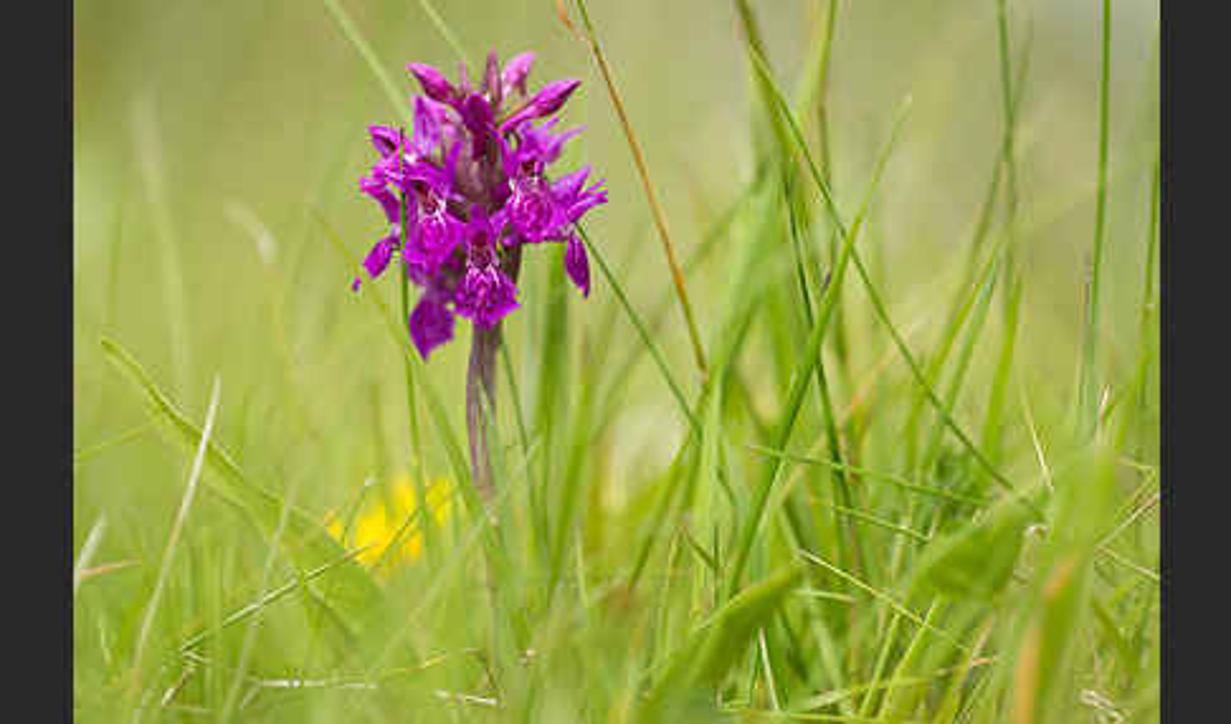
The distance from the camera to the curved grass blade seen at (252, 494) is 30.3 cm.
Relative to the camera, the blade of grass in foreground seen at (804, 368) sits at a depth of 29.5 cm.
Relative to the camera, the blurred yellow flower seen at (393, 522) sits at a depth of 35.9 cm.
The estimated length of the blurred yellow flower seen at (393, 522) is 2.7 cm.
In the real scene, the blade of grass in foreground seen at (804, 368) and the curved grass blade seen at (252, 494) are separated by 9.9 cm, point to point.
